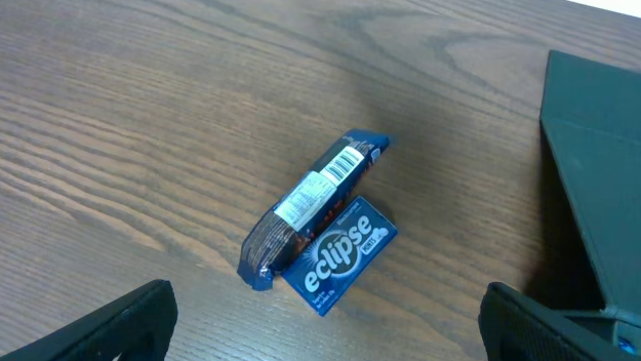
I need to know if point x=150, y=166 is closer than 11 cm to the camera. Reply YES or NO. NO
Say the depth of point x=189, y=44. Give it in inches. 12.1 in
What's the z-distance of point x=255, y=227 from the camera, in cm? 23.0 cm
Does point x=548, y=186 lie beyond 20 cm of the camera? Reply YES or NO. YES
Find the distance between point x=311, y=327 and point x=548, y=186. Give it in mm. 213 mm
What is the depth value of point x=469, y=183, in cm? 26.1 cm
